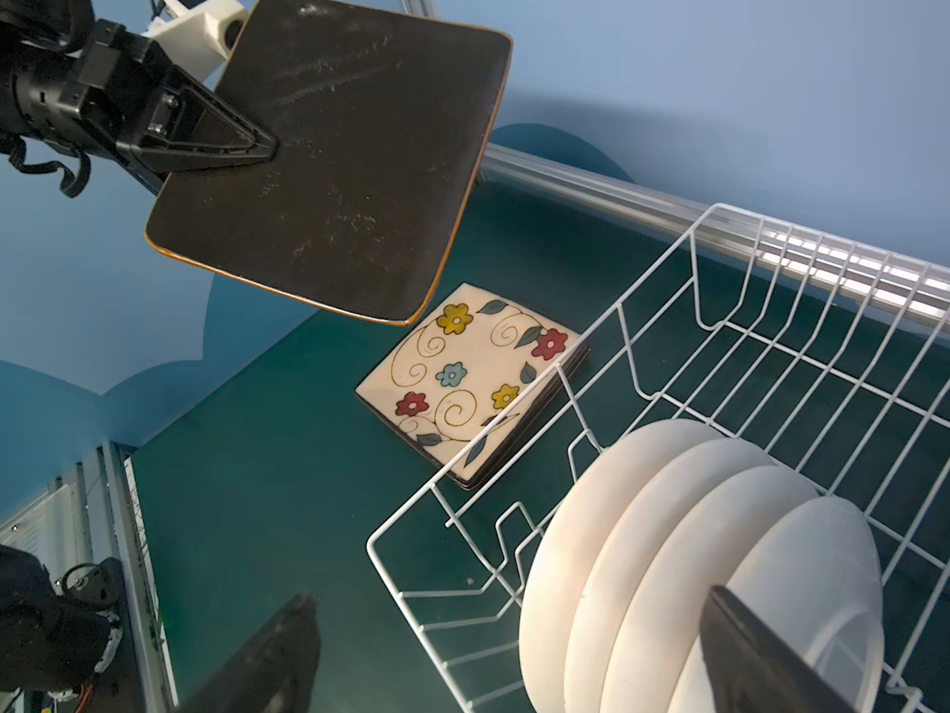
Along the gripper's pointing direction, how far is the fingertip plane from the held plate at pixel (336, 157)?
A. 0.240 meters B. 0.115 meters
A. 0.240 meters
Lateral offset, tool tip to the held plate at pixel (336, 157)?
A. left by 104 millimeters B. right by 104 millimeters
A. left by 104 millimeters
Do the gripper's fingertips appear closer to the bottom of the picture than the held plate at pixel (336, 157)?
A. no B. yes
B. yes
